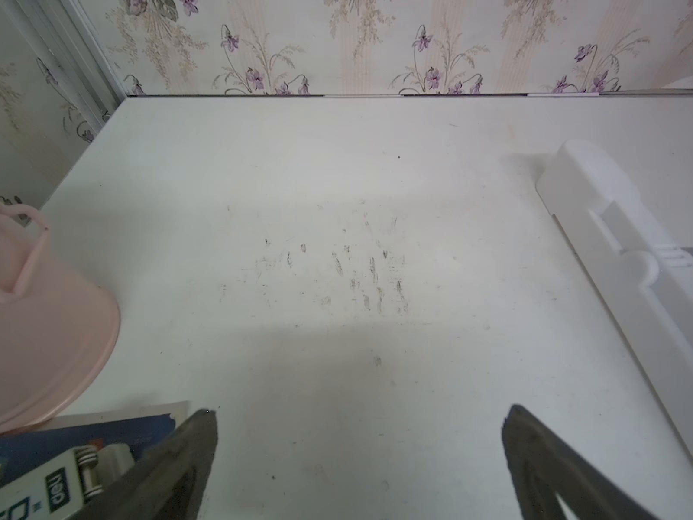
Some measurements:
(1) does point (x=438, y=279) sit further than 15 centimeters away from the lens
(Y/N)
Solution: Y.
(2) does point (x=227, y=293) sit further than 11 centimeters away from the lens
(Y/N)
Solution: Y.
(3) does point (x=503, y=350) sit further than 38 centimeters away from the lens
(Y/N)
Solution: N.
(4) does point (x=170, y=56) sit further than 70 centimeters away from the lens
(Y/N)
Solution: N.
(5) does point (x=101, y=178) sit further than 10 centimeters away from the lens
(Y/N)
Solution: Y.
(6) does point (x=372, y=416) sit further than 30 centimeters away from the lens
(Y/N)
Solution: N.
